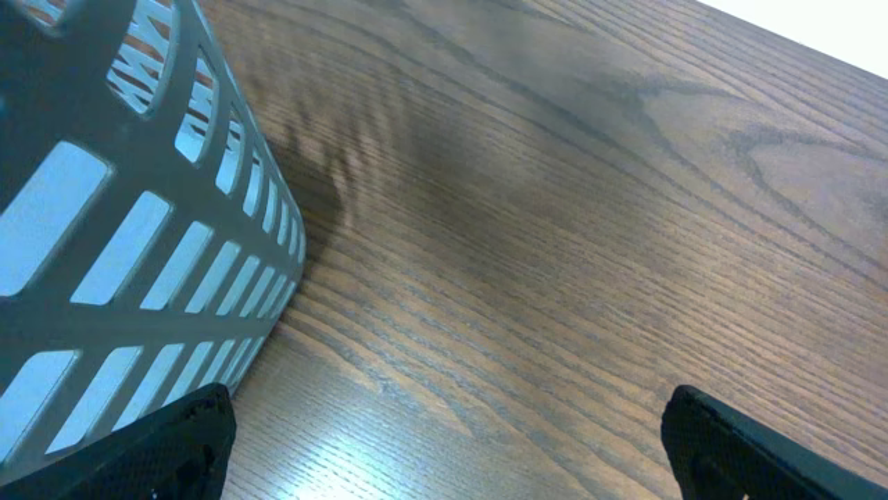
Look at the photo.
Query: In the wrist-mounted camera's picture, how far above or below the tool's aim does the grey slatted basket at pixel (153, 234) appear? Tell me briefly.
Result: That's 3.2 cm up, gripper frame.
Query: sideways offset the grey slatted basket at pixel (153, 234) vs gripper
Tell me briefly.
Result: 6.4 cm left to line up with the grey slatted basket at pixel (153, 234).
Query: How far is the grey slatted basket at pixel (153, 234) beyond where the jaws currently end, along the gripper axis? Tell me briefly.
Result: Around 1.9 cm forward.
